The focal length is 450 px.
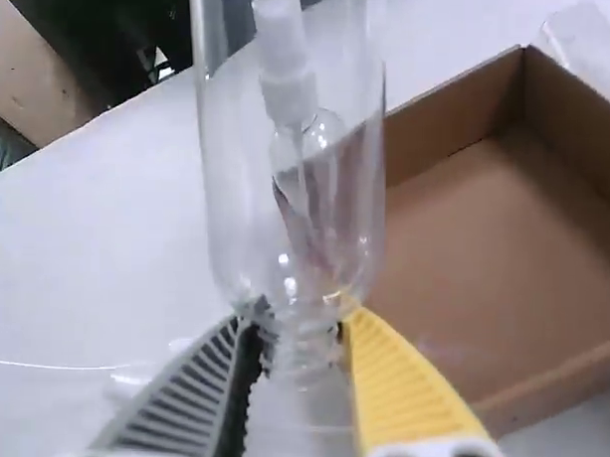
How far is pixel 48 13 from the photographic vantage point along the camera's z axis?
130.3 centimetres

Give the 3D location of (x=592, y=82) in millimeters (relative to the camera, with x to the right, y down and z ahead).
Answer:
(173, -88, 271)

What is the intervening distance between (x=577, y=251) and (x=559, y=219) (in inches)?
0.79

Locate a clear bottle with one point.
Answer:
[297,187]

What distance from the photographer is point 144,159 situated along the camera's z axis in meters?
0.384

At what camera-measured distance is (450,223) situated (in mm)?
247

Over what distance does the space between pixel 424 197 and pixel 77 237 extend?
10.47 inches

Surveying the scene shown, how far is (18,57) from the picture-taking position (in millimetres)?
1048

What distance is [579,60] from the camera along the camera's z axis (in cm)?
28.4

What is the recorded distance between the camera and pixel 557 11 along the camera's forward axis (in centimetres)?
31.5

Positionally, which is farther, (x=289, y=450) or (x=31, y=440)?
(x=31, y=440)

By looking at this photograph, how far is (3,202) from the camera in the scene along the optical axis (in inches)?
16.55

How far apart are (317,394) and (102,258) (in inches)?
7.86

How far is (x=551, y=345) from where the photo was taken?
197 millimetres

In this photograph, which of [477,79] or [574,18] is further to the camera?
[574,18]

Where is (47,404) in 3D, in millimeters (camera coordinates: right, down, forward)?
(-155, 106, 271)

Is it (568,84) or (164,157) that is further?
(164,157)

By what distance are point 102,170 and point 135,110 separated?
0.075 metres
